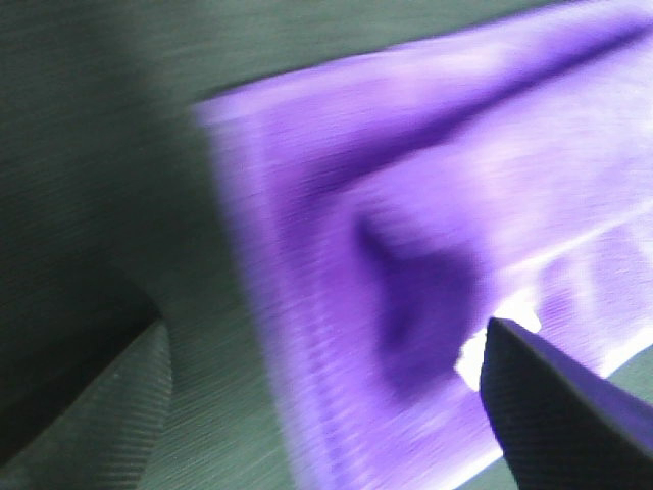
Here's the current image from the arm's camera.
Estimate how far from the lens the point at column 169, row 113 is. (Unit: inches) Leave out the unit. Answer: 4.4
Estimate how far from the lens the point at column 380, row 392 is. (Unit: inches) Leave out the unit. Answer: 5.7
Estimate how far from the lens the point at column 573, row 199 is. (Unit: inches) Leave out the unit. Answer: 6.6
Estimate how far from the lens the point at column 167, row 474 is. (Unit: inches) Leave out the unit. Answer: 4.9
Estimate how far from the lens the point at column 24, row 238 is. (Unit: inches) Leave out the unit. Answer: 4.0
Estimate how far from the lens the point at column 93, row 275 is. (Unit: inches) Leave out the unit. Answer: 4.3
Looking at this photo, what's the depth of the point at column 492, row 15, in inches? Leave out the unit. Answer: 5.6
